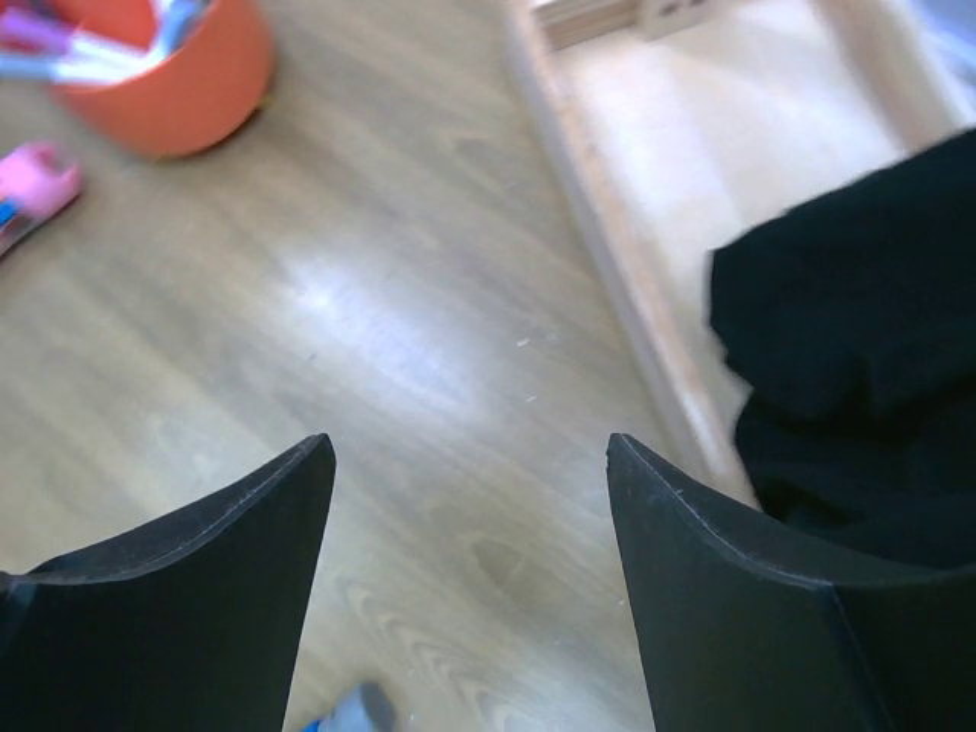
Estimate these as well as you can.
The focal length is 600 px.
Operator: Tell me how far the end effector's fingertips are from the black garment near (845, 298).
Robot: Approximately 23.6 cm.
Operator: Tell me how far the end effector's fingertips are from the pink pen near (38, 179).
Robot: Approximately 42.0 cm.
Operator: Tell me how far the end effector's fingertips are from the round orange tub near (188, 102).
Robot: Approximately 35.0 cm.
